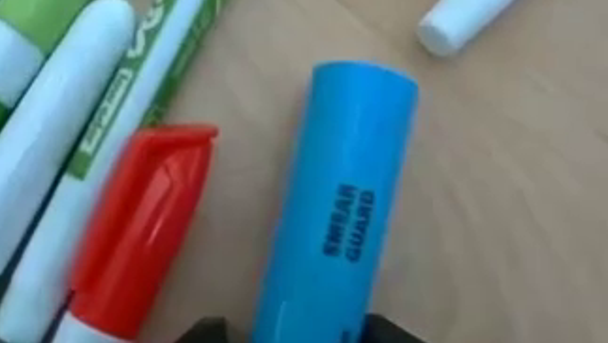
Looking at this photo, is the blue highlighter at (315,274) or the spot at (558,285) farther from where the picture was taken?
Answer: the spot at (558,285)
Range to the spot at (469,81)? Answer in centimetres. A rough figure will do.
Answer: ~12 centimetres
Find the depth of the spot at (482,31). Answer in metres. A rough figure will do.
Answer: ~0.12 metres
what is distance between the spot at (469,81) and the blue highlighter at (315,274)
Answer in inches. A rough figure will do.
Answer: ~2 inches
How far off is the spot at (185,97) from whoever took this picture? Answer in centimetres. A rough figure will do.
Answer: ~11 centimetres
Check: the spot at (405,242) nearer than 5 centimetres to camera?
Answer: no
